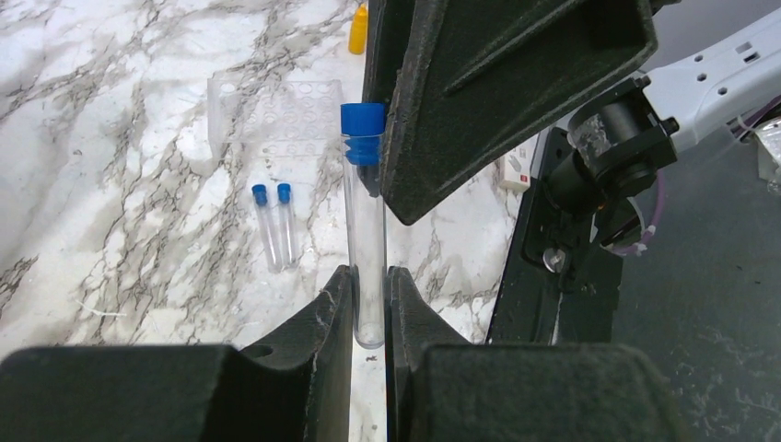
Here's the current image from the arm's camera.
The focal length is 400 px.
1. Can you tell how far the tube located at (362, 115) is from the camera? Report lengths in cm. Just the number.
11.2
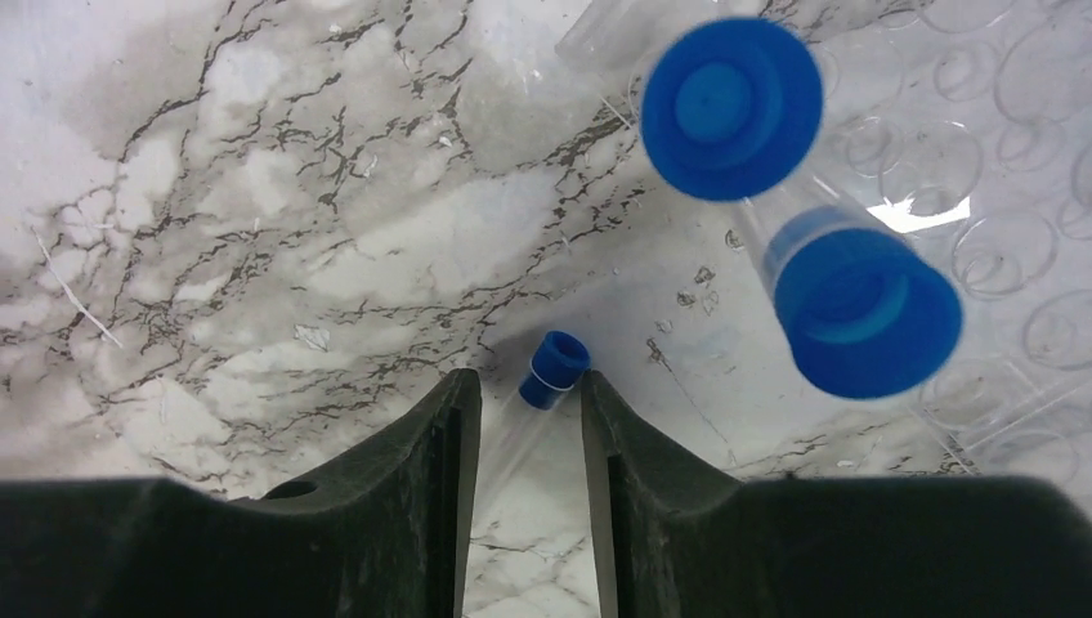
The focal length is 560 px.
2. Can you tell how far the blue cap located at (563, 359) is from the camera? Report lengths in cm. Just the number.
14.4
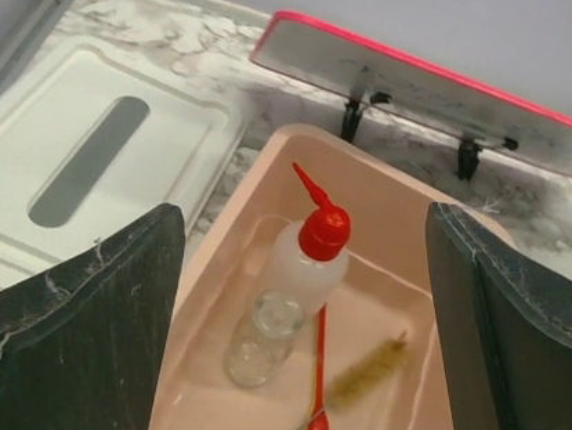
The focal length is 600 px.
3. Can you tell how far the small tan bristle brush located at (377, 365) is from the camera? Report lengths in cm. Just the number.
51.3
